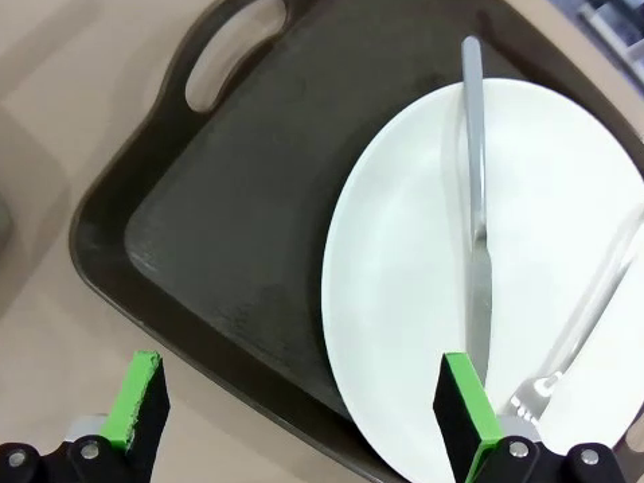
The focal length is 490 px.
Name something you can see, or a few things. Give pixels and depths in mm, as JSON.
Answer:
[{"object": "round white plate", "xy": [412, 299], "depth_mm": 271}, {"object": "metal knife", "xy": [476, 233], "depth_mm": 284}, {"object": "metal fork", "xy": [590, 299], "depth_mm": 299}, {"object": "dark brown rectangular tray", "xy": [235, 207], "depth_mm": 259}, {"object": "tan matte worktop", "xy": [47, 46], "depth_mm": 243}]

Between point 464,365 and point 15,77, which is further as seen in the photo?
point 15,77

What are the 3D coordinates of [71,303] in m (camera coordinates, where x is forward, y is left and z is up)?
(0.236, 0.133, -0.034)

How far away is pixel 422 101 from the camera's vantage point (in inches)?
10.68

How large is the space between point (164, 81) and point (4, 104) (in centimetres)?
10.2

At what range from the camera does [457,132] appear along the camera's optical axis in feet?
0.943

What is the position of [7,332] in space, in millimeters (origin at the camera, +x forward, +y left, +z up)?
(226, 172, -51)

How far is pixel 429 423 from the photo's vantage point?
0.262m

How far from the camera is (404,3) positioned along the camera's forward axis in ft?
0.960

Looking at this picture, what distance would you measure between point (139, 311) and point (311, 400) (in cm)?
10.3

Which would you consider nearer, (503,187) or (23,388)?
(23,388)

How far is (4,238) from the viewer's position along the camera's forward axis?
226mm

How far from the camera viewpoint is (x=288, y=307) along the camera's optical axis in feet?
0.853

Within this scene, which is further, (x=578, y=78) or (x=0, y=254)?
(x=578, y=78)

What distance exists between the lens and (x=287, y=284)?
0.261 metres

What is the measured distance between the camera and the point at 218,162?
25.9cm

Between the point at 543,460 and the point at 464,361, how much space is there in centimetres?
4.5

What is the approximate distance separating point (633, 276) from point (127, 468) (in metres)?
0.342
